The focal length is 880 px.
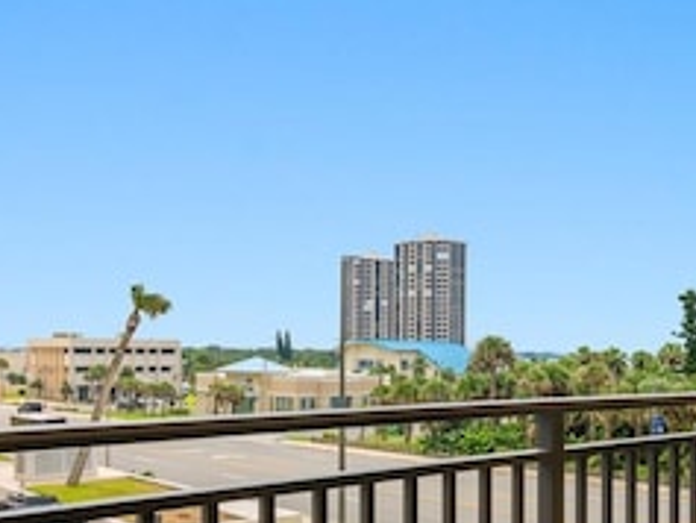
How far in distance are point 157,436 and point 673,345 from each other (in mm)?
25273

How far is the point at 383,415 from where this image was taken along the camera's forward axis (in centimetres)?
145

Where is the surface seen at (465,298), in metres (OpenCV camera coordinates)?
(5.36, 1.78, 38.87)

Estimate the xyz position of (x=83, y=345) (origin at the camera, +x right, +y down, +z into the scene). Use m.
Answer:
(-12.38, 4.33, 44.23)

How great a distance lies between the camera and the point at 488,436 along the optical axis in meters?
2.73

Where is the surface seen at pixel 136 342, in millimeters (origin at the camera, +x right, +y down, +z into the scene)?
(-9226, 3896, 41059)

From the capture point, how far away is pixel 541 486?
1890 millimetres

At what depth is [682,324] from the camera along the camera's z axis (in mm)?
24295

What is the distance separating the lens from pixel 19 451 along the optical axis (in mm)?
1130

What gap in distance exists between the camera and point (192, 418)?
1349mm

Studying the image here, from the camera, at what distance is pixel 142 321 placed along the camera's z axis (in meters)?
33.6

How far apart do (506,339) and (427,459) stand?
126 feet

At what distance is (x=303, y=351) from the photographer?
1430 inches

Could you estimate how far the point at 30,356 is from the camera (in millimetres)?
42826
